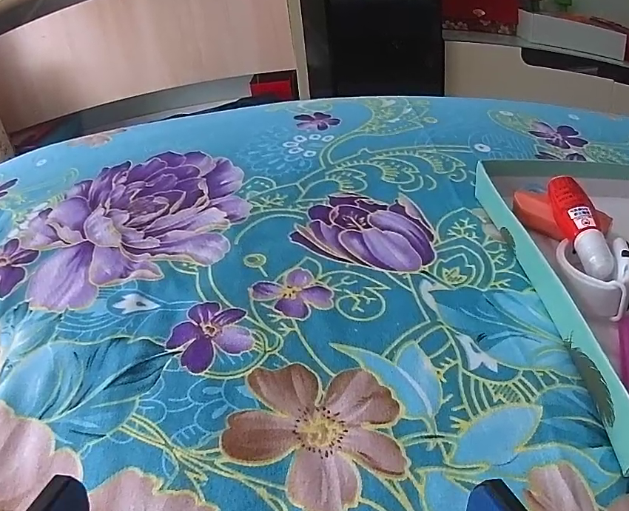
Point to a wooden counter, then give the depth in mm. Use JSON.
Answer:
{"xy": [118, 24], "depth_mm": 1274}

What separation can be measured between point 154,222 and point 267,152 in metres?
0.121

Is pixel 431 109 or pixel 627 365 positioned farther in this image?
pixel 431 109

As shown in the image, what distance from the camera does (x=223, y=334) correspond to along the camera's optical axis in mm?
224

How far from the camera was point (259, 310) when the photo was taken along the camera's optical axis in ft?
0.781

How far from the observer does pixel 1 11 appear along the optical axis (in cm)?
124.9

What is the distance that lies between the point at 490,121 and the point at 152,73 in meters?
1.301

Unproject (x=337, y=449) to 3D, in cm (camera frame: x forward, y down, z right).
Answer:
(16.9, 7.7, 1.0)

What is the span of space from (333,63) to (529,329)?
1.231m

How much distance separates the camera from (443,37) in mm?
1257

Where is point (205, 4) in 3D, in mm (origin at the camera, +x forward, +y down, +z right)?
(1273, -822, -320)

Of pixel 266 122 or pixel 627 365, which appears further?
pixel 266 122

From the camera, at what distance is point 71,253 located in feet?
0.982

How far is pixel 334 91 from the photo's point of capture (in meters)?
1.373

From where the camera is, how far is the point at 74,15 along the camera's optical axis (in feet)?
4.016

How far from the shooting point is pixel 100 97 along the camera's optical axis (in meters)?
1.428

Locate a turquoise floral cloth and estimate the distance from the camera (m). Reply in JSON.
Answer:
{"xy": [132, 343], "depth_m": 0.223}

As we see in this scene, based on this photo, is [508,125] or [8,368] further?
[508,125]

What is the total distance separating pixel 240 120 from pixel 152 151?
9.6cm
